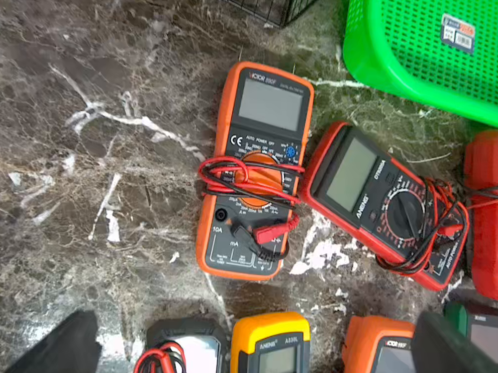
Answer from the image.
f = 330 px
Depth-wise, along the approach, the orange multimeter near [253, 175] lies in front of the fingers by 6.8 inches.
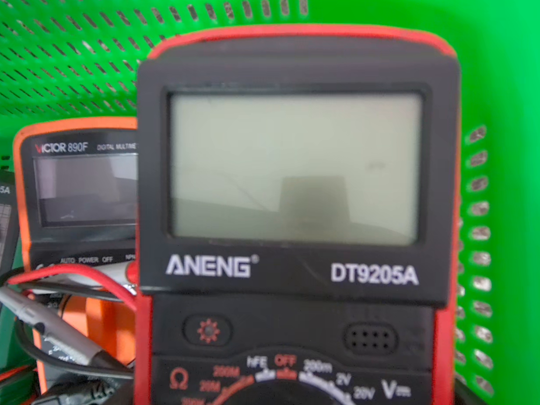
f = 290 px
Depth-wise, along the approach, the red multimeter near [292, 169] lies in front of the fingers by 0.4 inches.
